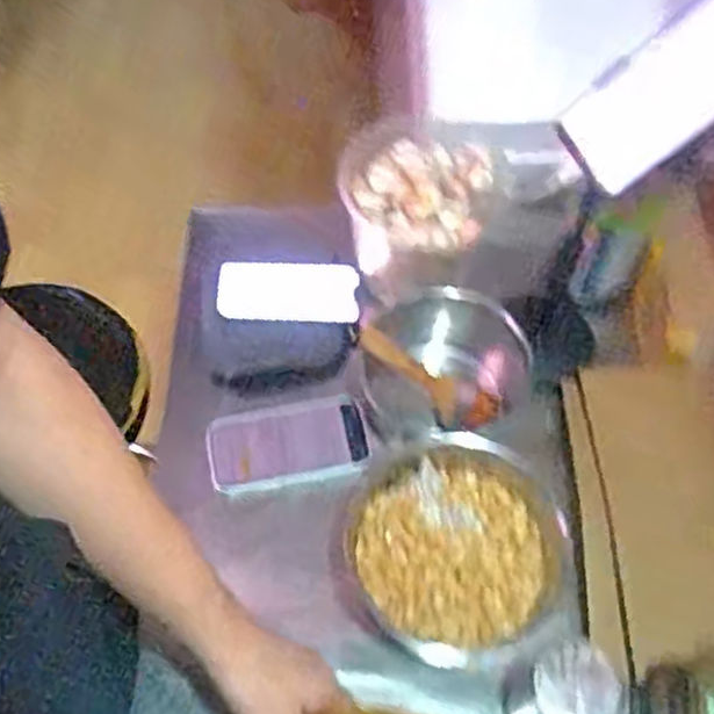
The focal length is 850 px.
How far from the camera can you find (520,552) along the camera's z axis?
0.73 metres

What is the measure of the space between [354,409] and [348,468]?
0.210ft

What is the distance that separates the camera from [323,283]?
91.3cm

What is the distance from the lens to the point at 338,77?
1068 millimetres

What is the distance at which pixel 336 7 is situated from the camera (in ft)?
3.35

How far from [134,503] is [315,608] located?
304mm

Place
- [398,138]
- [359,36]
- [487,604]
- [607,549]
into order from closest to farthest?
[487,604]
[607,549]
[398,138]
[359,36]

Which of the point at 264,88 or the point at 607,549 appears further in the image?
the point at 264,88

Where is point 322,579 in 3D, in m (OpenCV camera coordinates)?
(-0.033, 0.205, 0.784)

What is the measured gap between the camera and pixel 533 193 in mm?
905

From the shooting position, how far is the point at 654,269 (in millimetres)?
851

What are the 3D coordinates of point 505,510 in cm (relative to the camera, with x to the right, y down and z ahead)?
(12.4, 12.9, 73.0)

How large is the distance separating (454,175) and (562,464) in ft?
0.99

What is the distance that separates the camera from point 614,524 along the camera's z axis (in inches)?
31.33

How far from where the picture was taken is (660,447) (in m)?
0.80

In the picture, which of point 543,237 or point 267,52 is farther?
point 267,52

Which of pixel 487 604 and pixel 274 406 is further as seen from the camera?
pixel 274 406

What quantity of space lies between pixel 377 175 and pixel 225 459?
31.4 centimetres

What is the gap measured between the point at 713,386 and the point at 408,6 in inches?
22.22

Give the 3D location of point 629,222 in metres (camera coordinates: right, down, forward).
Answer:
(0.261, -0.129, 0.850)

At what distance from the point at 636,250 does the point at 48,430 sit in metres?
0.60

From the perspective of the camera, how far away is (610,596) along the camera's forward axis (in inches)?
29.17

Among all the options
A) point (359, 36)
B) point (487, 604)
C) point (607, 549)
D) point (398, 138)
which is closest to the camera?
point (487, 604)
